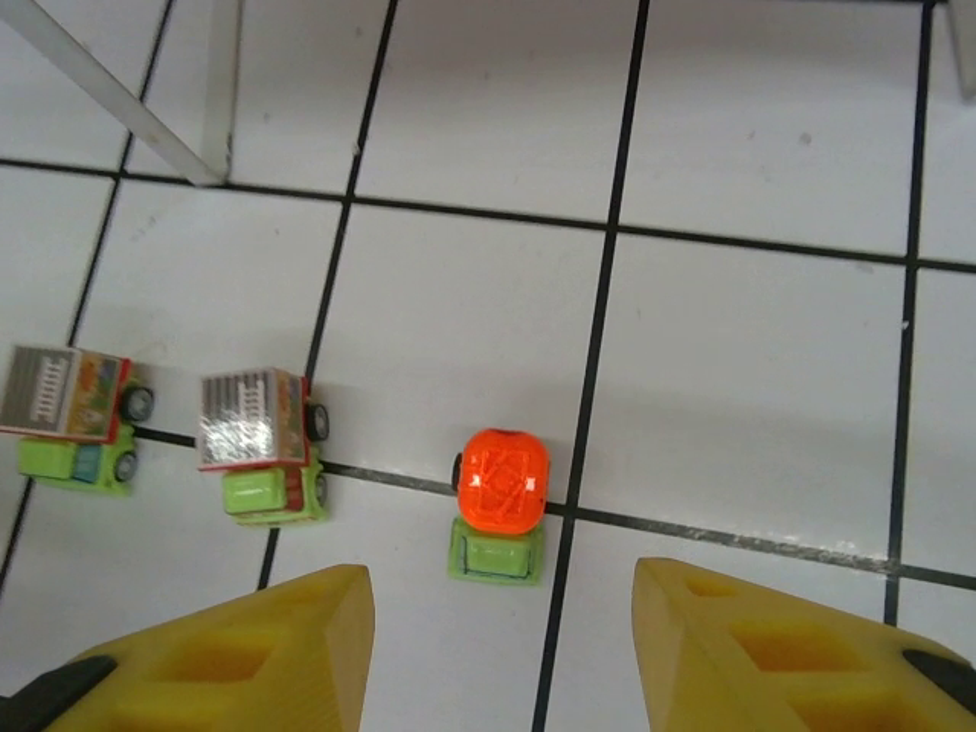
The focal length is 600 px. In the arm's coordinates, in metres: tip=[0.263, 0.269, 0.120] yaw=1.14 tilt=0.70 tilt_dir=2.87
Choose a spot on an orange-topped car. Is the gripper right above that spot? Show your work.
Orange-topped car: at (499, 479)
Going straight down, the gripper lands at: (538, 556)
Offset right in the image ≈ -0.010 m
Offset up in the image ≈ 0.021 m
Image right, in the arm's axes = (cos(yaw), sin(yaw)) = (cos(1.14), sin(1.14)) = (0.418, 0.909)
Image up, in the arm's axes = (-sin(yaw), cos(yaw)) = (-0.909, 0.418)
Move = offset right * image right + offset up * image up = -0.010 * (0.418, 0.909) + 0.021 * (-0.909, 0.418) = (-0.023, 0.000) m
New position = tip + move = (0.263, 0.269) + (-0.023, 0.000) = (0.240, 0.269) m
Distance to move = sqrt((-0.023)^2 + 0.000^2) = 0.023 m
Lined up (within 0.02 m)? 0.023 >= 0.02, so no
